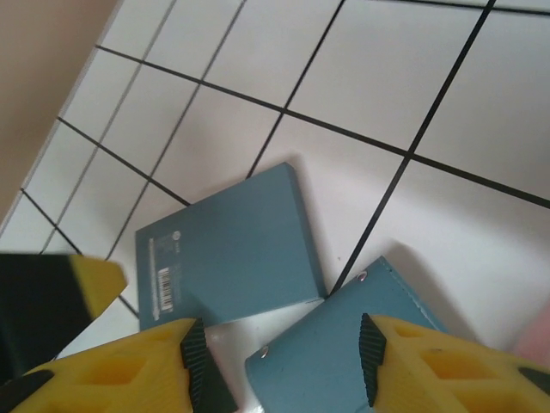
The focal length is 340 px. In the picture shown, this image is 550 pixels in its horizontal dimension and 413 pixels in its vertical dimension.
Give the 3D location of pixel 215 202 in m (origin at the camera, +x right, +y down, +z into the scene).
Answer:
(-0.044, -0.006, 0.249)

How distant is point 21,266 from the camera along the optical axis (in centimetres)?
15.1

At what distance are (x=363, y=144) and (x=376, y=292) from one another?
0.096 metres

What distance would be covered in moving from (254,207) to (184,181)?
0.291 feet

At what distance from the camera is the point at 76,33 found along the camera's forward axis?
0.422 metres

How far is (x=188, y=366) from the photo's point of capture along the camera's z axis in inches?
3.22

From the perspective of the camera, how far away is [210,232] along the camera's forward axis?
0.245 metres

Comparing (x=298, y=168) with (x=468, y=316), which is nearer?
(x=468, y=316)

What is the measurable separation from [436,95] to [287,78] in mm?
110

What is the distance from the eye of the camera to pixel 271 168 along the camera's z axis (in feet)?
0.767

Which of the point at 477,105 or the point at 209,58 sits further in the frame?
the point at 209,58

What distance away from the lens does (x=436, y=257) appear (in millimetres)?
185

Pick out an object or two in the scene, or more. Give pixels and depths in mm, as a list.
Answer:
- blue case (344, 335): 179 mm

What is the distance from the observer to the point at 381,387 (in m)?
0.078

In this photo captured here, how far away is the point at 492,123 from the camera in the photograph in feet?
0.613

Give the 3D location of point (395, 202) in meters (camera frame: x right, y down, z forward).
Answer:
(0.072, -0.005, 0.202)

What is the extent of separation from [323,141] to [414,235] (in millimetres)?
88

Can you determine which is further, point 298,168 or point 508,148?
point 298,168
